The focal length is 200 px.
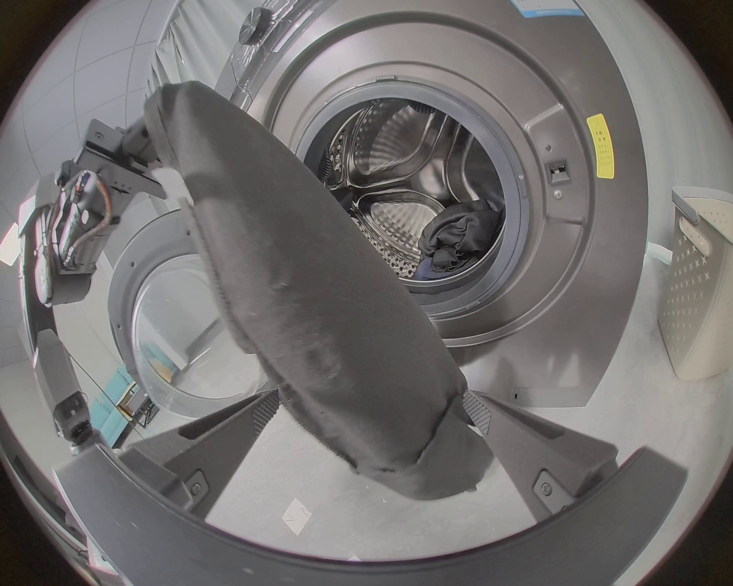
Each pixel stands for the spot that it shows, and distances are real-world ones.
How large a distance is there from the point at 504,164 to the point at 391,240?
44.0cm

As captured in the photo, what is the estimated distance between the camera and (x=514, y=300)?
21.6 centimetres

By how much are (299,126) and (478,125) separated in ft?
0.708

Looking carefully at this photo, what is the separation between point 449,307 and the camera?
0.929 feet

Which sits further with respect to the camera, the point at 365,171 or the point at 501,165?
the point at 365,171

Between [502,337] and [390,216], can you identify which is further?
[390,216]

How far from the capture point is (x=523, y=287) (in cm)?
20.0

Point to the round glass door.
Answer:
(175, 327)

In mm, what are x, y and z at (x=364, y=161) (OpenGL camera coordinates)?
(-9, 358, -481)

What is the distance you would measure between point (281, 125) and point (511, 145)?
283 mm

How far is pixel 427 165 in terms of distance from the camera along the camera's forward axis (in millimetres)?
397

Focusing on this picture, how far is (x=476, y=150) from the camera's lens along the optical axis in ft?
1.110

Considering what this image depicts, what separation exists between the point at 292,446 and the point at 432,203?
0.867 metres

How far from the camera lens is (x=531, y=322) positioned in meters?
0.215

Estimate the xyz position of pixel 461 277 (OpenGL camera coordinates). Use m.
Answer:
(0.155, 0.024, -0.308)

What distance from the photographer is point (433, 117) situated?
1.083 ft

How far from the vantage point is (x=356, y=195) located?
0.553 m

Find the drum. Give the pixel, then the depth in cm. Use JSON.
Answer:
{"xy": [458, 233], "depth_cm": 31.8}

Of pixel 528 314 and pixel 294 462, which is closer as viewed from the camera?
pixel 528 314
